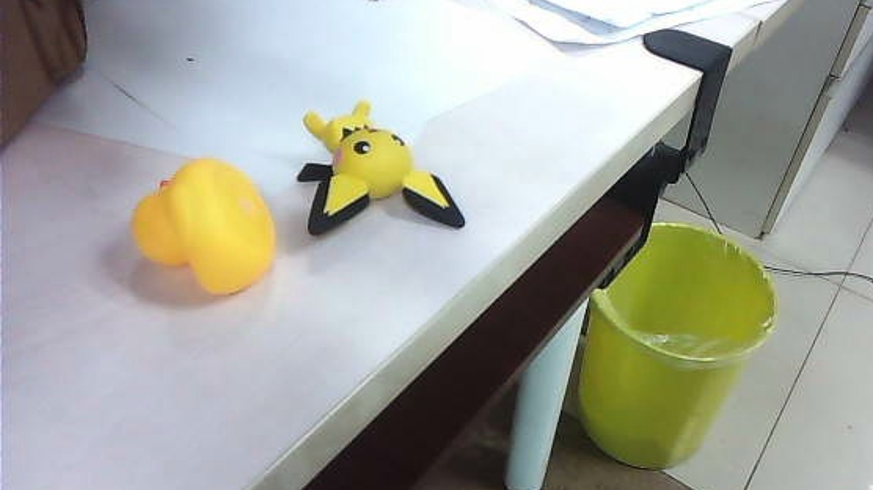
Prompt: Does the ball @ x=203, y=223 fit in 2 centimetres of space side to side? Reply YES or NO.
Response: NO

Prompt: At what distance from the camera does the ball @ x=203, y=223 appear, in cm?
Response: It's about 23.8 centimetres away.

